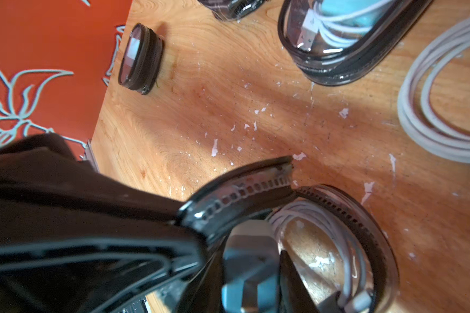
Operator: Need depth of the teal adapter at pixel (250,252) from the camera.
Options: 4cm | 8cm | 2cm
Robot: 8cm
